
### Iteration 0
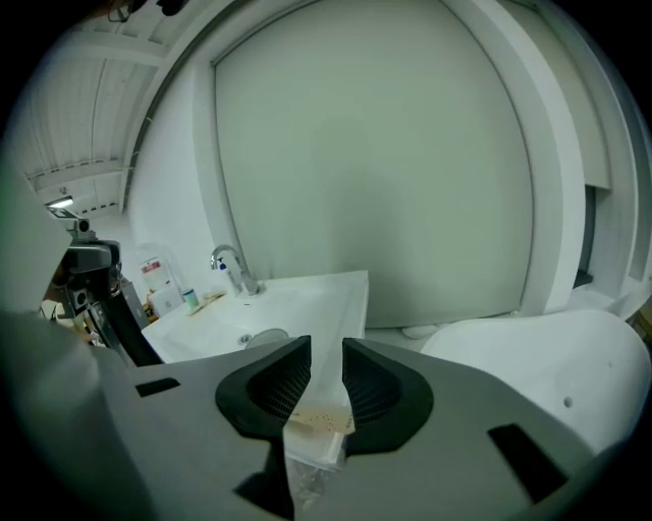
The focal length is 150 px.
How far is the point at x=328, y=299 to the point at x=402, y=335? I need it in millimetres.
Around 434 mm.
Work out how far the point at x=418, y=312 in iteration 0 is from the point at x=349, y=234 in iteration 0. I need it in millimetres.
Around 486 mm.
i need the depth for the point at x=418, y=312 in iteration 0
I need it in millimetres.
Around 638 mm.

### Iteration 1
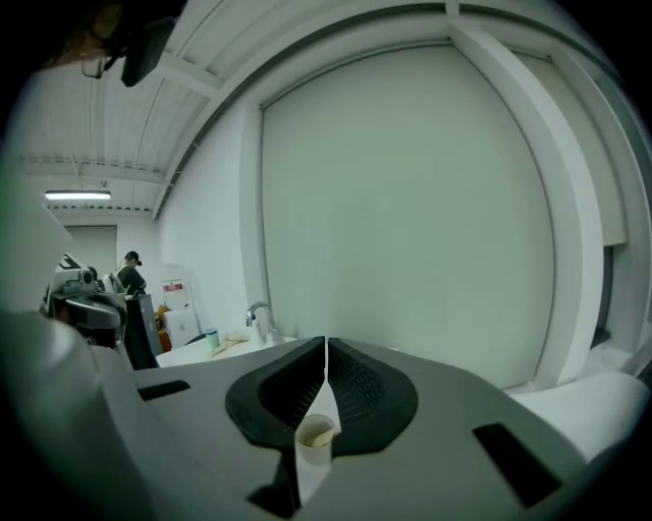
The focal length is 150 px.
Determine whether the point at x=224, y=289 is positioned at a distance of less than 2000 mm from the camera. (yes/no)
Yes.
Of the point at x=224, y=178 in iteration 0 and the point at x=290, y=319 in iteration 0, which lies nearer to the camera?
The point at x=290, y=319 in iteration 0.
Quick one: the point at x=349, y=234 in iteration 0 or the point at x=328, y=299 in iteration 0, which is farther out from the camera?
The point at x=349, y=234 in iteration 0.
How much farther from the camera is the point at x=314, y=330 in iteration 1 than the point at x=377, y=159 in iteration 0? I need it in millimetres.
271 mm.
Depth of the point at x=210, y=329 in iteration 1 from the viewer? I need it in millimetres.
Around 632 mm.
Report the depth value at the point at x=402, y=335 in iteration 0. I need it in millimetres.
Around 642 mm.
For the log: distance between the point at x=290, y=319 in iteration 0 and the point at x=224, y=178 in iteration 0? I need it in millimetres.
Around 871 mm.
